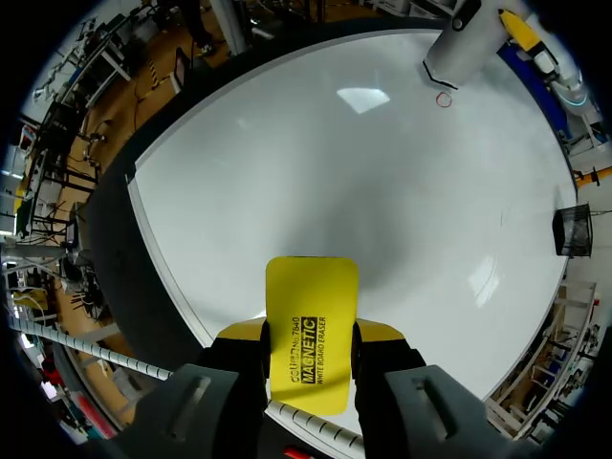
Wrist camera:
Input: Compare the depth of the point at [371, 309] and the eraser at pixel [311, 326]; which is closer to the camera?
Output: the eraser at pixel [311, 326]
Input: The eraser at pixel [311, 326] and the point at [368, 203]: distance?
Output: 11.2 cm
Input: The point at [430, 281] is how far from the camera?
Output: 15.7 cm
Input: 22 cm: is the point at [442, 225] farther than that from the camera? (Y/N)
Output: N
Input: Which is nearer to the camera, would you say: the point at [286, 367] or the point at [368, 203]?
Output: the point at [286, 367]
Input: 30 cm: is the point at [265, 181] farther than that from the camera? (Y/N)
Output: N
